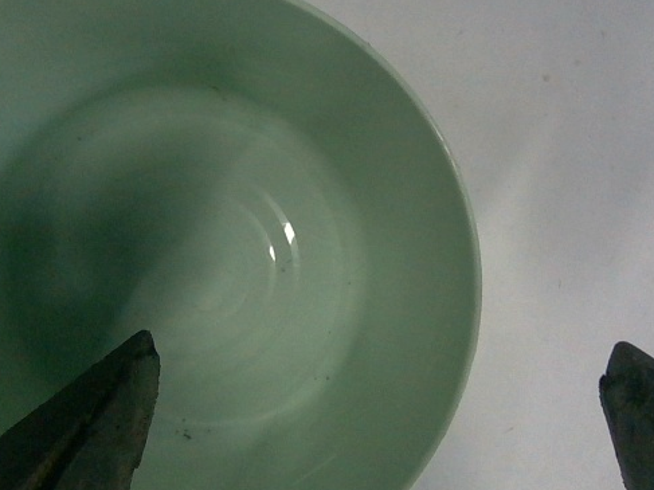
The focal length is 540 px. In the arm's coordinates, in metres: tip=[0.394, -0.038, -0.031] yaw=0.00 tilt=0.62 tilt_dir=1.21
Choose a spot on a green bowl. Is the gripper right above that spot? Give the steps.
Green bowl: pixel (191, 246)
Spot straight below the gripper: (328, 324)
Offset right in the picture ≈ -0.036 m
Offset up in the picture ≈ 0.021 m
Picture right, in the arm's axes = (cos(yaw), sin(yaw)) = (cos(0.00), sin(0.00)) = (1.000, 0.000)
Picture up, in the arm's axes = (-sin(yaw), cos(yaw)) = (0.000, 1.000)
Move = offset right · picture right + offset up · picture up = -0.036 · (1.000, 0.000) + 0.021 · (0.000, 1.000) = (-0.036, 0.021) m
Target = tip + move = (0.394, -0.038) + (-0.036, 0.021) = (0.358, -0.017) m
Distance to move = √((-0.036)² + 0.021²) = 0.042 m
Lined up (within 0.02 m)? 0.042 ≥ 0.02, so no
